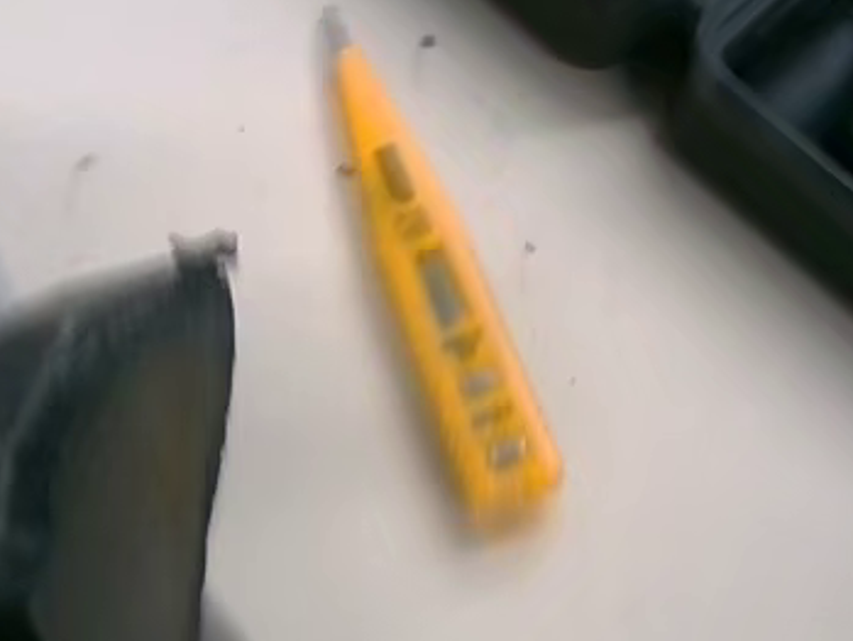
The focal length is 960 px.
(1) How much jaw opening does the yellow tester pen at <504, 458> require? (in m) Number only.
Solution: 0.02
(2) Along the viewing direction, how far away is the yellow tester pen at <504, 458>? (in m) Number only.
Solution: 0.17
